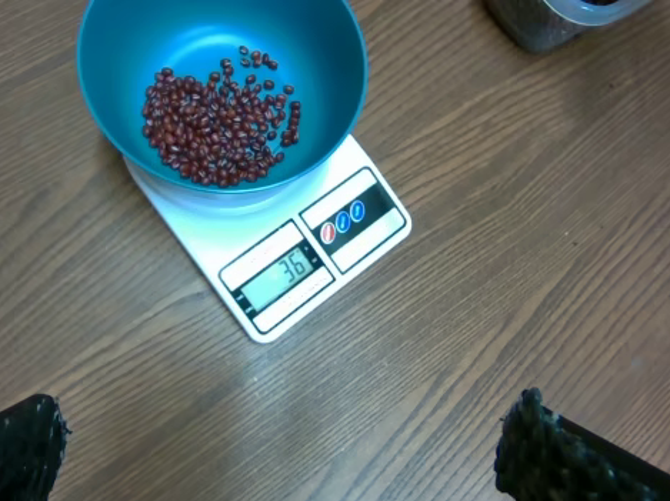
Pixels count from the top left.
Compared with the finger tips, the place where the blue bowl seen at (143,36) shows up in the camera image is higher.
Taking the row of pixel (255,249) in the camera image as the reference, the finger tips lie below it.
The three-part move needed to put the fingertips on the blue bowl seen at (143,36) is 0.098 metres left, 0.070 metres up and 0.268 metres forward.
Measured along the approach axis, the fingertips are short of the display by 0.223 metres.
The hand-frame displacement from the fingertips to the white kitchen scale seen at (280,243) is 0.007 metres left, 0.064 metres down and 0.231 metres forward.
